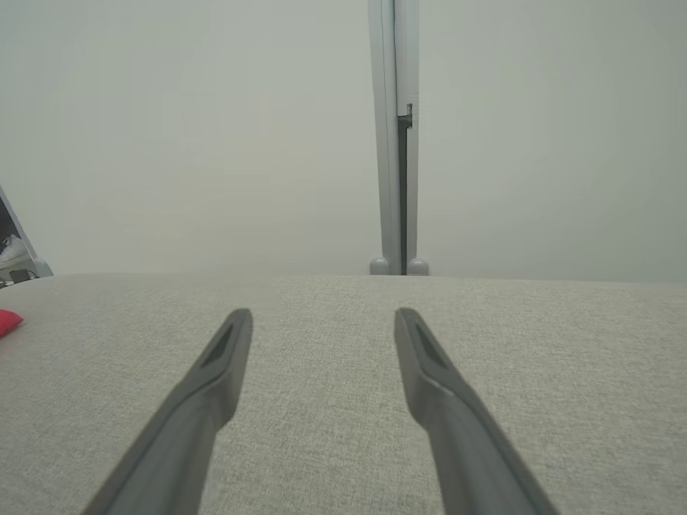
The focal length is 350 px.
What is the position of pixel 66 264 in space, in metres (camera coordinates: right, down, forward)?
(-0.759, 0.016, 0.907)

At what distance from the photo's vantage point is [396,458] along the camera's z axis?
0.532 feet

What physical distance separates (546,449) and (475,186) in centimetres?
49.6

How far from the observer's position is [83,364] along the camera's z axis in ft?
0.815

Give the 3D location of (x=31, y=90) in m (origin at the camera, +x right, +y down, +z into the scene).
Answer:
(-0.650, -0.352, 0.697)

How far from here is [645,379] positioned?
0.663 feet

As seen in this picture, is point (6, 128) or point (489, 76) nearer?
point (489, 76)

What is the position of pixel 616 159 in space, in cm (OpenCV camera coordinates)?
(39.1, -13.9, 53.7)

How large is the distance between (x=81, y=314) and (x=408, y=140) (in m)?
0.514

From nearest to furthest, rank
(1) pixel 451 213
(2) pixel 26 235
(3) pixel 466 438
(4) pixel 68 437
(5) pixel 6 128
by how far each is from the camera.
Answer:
(3) pixel 466 438
(4) pixel 68 437
(1) pixel 451 213
(5) pixel 6 128
(2) pixel 26 235

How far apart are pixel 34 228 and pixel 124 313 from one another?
0.829 metres

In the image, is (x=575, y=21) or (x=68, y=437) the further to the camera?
(x=575, y=21)

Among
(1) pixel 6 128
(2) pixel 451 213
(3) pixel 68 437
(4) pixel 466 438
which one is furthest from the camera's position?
(1) pixel 6 128

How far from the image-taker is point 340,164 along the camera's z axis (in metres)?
0.634

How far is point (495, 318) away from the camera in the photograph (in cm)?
26.9

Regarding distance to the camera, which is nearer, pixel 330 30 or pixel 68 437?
pixel 68 437

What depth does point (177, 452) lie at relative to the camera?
5.8 cm

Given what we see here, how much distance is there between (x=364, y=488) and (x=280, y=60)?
0.612 m

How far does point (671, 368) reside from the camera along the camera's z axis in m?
0.210

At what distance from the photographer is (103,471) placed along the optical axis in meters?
0.163

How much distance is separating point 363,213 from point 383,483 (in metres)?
0.543

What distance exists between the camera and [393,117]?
1.935 ft

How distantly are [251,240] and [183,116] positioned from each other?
264 mm
